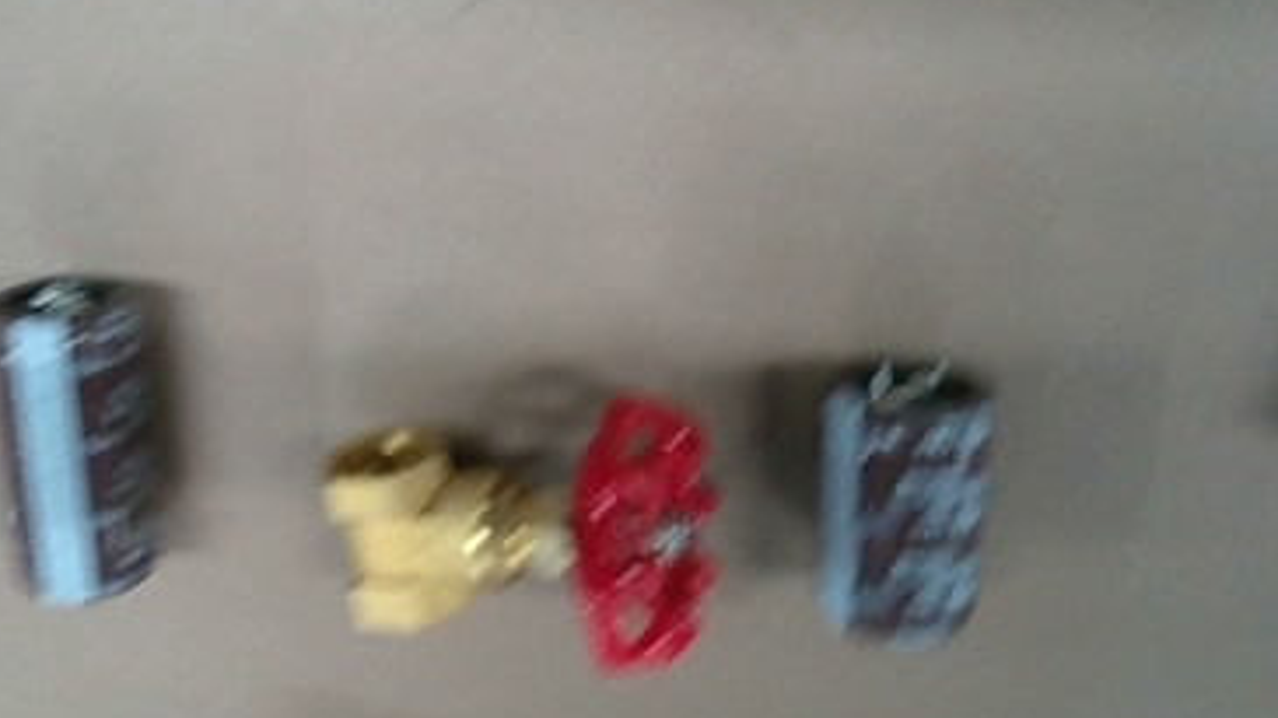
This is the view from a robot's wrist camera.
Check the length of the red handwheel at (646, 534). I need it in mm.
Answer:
It comes to about 48 millimetres.
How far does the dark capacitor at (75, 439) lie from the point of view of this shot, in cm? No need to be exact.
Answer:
The camera is 26 centimetres from the dark capacitor at (75, 439).
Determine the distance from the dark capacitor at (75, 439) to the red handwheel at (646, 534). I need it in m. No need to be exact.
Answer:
Roughly 0.11 metres.
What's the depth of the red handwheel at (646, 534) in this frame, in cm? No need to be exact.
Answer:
24 centimetres, roughly.
